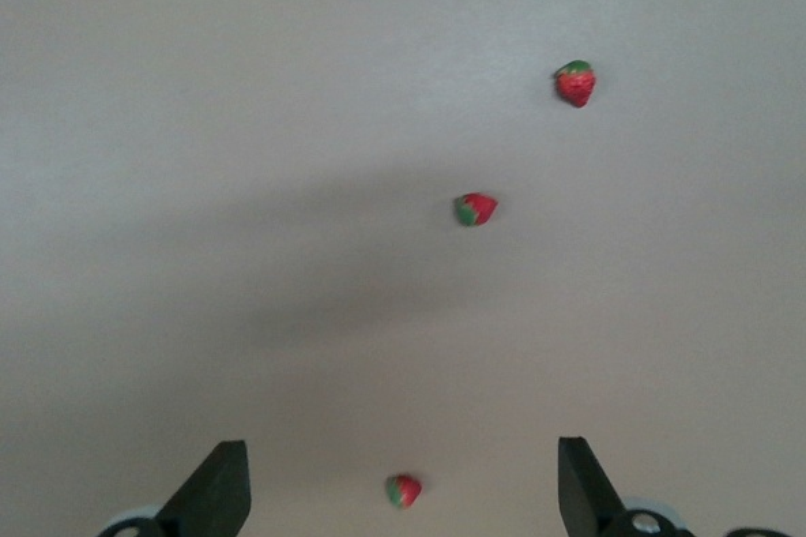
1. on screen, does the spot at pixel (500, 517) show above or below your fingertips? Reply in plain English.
The spot at pixel (500, 517) appears below the fingertips in the camera image.
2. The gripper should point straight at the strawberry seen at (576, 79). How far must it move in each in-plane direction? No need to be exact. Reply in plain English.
5 inches to the right and 7 inches up in the gripper frame.
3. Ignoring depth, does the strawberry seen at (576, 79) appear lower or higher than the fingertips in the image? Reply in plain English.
In the image, the strawberry seen at (576, 79) appears higher than the fingertips.
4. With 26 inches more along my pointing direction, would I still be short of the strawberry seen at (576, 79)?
No.
